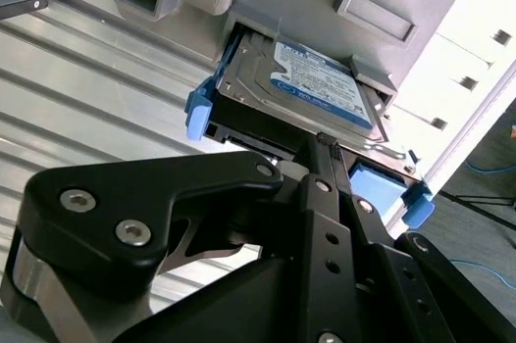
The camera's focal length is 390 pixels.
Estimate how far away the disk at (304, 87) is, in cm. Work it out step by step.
Actual size ≈ 8.6 cm
Opposite edges: (233, 58), (378, 118)
Size in the image = √((378 - 233)² + (118 - 58)²) = 157 px
Depth = focal length × actual size / size in the image = 390 × 8.6 / 157 = 21.4 cm
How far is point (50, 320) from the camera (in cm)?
7.3
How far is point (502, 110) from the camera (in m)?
0.323
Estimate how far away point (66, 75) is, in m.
0.311
